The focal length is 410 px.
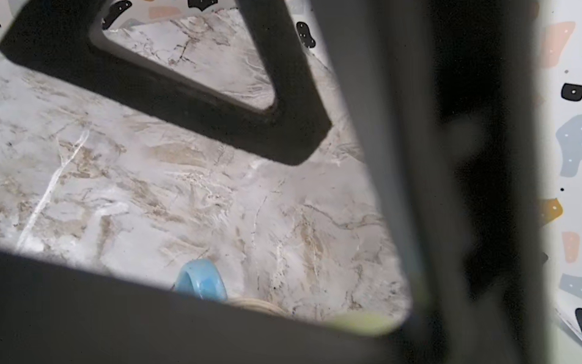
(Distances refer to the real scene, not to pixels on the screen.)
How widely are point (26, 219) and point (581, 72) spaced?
521 mm

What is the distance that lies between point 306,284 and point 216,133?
30.6 cm

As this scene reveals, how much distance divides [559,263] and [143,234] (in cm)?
44.1

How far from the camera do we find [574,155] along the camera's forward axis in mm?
445

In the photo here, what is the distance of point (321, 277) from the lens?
400 mm

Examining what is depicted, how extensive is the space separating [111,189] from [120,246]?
0.200 ft

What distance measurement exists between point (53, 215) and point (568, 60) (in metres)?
0.496

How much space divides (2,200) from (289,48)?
35.5 cm

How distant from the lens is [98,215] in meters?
0.361

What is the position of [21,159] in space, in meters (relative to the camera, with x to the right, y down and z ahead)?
(-0.262, -0.021, 0.368)

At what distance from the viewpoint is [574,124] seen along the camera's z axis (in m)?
0.437

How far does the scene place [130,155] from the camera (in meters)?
0.411

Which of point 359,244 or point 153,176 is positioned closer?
point 153,176

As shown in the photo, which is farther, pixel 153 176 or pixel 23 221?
pixel 153 176

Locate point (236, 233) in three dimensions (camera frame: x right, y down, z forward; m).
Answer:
(-0.056, 0.047, 0.399)

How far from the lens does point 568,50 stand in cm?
42.3

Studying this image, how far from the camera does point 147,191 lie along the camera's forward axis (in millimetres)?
393

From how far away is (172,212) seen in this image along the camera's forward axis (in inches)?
15.30

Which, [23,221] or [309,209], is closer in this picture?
[23,221]

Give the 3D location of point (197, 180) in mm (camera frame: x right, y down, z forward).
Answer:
(-100, -2, 421)

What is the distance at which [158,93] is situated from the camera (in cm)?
9.7
